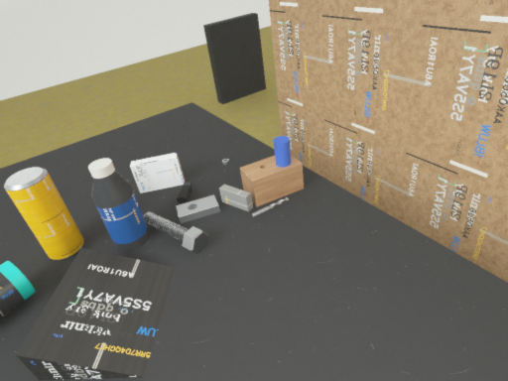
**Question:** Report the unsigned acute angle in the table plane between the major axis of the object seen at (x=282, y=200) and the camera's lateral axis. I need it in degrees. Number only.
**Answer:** 31

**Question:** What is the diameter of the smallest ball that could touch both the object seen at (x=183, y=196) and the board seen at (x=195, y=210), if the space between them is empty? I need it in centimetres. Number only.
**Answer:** 1.6

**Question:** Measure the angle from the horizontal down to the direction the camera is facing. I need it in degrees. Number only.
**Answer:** 35

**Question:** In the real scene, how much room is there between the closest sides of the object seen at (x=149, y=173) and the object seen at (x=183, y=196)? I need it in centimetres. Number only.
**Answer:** 1.3

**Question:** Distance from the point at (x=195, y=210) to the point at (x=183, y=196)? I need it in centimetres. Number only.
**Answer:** 5.0

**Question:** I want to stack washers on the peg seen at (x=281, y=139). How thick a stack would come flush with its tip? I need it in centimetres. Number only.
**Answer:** 4.2

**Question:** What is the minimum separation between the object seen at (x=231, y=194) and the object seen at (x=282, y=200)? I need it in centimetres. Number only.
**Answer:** 1.2

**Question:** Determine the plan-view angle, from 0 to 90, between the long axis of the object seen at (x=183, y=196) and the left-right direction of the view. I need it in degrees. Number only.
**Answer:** 85

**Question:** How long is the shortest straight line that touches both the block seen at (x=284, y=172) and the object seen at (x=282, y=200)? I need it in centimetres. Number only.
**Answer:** 1.0

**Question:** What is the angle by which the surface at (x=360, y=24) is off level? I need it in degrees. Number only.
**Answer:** 90

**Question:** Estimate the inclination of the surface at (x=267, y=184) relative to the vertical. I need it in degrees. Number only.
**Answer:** 0

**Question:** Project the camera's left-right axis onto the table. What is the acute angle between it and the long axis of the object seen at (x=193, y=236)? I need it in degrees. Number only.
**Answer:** 37

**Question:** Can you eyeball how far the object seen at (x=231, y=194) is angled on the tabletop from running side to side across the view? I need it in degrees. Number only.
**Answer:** 37

